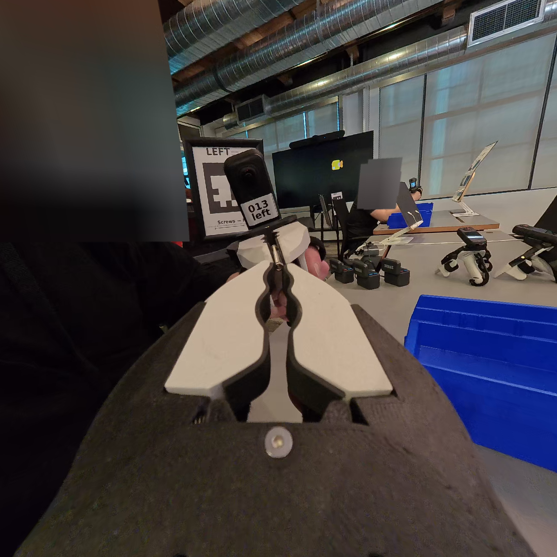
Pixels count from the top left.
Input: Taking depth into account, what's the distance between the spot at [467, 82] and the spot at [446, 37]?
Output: 0.9 meters
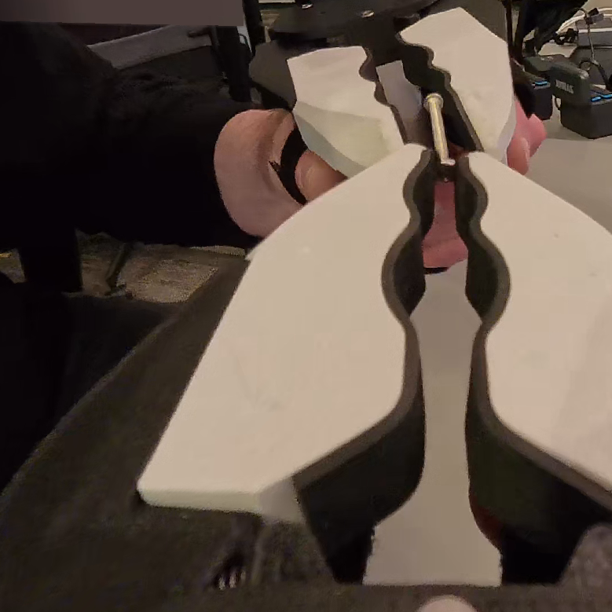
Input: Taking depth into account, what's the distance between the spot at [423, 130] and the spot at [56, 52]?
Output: 0.3 meters
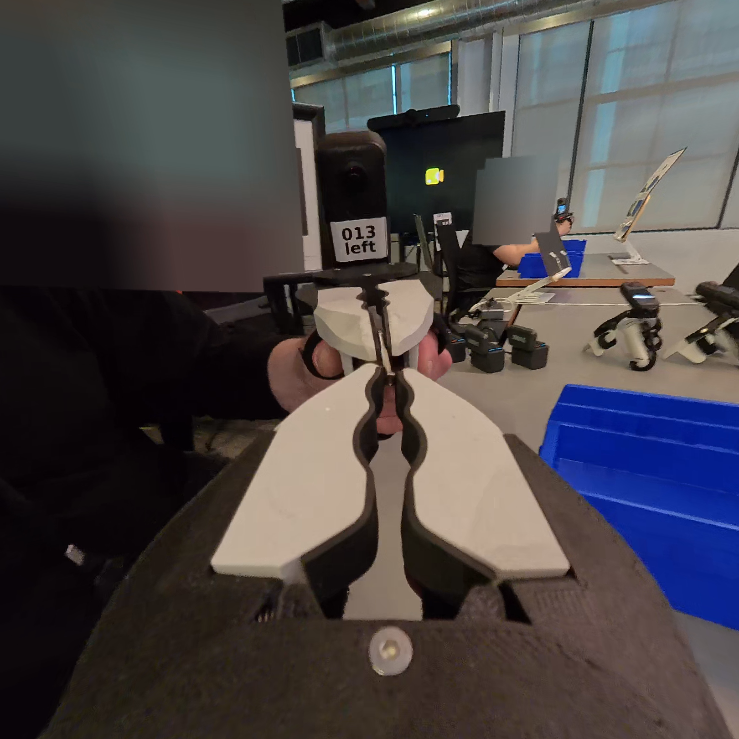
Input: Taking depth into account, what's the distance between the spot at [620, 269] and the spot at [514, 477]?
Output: 2.2 meters
